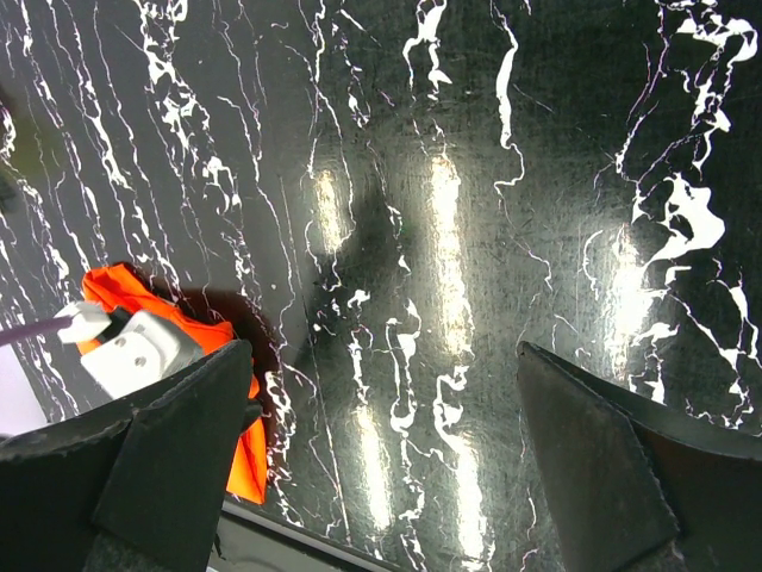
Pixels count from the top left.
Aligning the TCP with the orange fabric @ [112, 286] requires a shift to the left.
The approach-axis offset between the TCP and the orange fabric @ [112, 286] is 0.22 meters.
